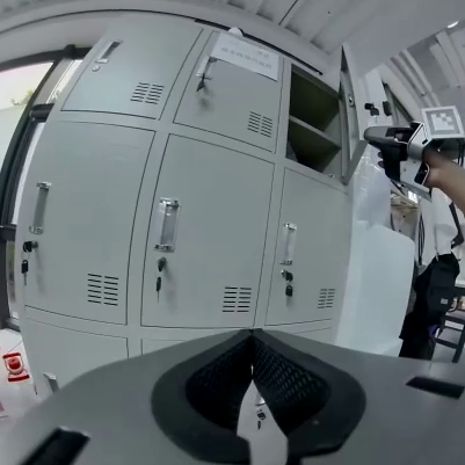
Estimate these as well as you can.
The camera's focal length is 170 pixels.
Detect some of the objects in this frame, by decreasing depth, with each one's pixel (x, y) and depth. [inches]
- gray metal locker: [312, 252]; 18.9 in
- gray metal locker: [242, 104]; 15.4 in
- gray metal locker: [205, 248]; 14.6 in
- gray metal locker: [149, 346]; 12.7 in

